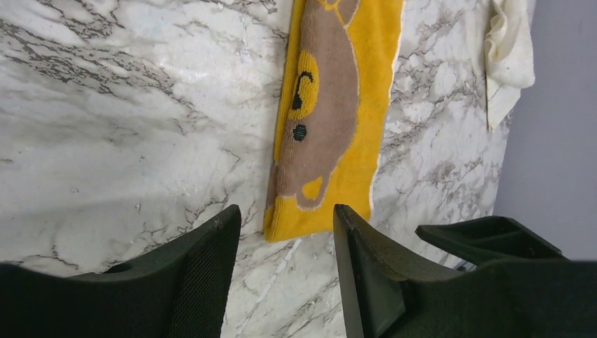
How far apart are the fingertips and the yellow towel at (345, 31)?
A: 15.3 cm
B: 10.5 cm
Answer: A
